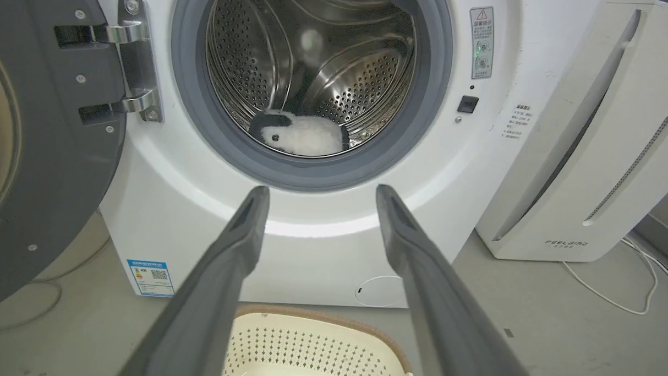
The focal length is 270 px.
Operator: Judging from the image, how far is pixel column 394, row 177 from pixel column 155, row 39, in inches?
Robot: 14.2 in
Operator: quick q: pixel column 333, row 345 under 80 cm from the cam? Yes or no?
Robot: yes
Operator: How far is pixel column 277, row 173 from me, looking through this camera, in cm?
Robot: 40.6 cm
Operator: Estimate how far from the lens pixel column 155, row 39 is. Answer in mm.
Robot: 290 mm
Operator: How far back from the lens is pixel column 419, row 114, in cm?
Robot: 36.4 cm
